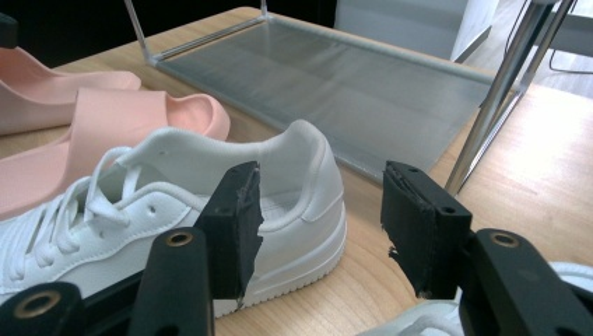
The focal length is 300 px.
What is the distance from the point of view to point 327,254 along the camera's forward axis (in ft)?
0.671

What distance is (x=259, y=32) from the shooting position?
557 mm

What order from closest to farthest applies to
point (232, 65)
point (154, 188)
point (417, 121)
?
point (154, 188) < point (417, 121) < point (232, 65)

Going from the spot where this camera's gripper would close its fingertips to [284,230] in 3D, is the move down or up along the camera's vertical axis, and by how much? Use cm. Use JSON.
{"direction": "down", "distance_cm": 2.6}

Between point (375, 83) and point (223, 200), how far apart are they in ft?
1.242

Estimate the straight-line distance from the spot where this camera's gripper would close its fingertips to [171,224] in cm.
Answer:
8.2

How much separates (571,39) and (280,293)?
5.696 feet

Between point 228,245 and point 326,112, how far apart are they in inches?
12.23

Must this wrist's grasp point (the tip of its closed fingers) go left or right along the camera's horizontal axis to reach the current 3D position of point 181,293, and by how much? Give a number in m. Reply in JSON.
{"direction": "left", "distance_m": 0.029}

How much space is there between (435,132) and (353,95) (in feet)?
0.371

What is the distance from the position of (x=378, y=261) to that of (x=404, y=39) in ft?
5.639

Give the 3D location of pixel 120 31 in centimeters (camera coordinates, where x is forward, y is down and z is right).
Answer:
(97.6, -44.4, -56.5)

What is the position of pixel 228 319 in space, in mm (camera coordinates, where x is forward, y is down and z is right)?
(201, 100, -44)

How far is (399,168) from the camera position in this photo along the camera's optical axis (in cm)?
9.7

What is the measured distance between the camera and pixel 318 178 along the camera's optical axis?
0.559 feet

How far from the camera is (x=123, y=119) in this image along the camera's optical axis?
0.262 meters

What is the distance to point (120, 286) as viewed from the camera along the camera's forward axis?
65 millimetres

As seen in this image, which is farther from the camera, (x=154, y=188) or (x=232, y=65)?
(x=232, y=65)

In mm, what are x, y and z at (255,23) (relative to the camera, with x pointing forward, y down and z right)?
(599, -288, -79)

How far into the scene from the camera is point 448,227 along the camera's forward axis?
0.234ft

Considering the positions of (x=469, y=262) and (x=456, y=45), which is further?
(x=456, y=45)

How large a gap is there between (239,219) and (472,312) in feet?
0.189

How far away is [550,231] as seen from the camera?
242mm

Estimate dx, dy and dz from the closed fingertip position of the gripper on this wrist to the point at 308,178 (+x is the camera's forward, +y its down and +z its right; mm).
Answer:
(58, -3, -2)

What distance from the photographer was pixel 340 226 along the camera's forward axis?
207 mm

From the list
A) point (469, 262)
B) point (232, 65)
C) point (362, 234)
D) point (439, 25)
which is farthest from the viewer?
point (439, 25)

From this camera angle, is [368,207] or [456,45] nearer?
[368,207]
